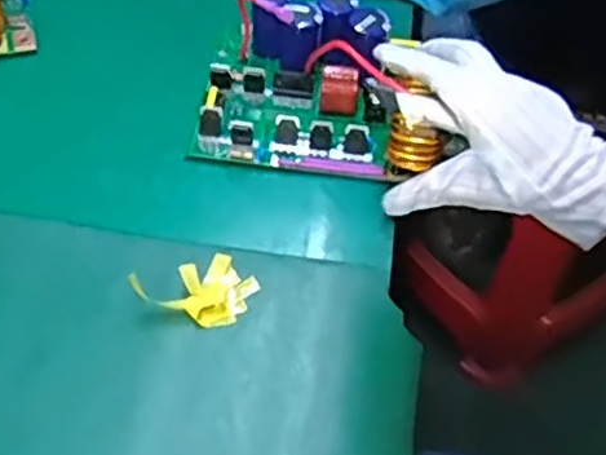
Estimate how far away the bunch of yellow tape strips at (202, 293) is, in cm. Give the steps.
Edge pixels: (146, 303), (253, 276)
True span ≈ 6.8 cm
Apparent span = sqrt((253 - 146)^2 + (303 - 276)^2) = 110 px
Focal length ≈ 790 px
Depth = focal length * true span / apparent span = 790 * 6.8 / 110 = 48.8 cm
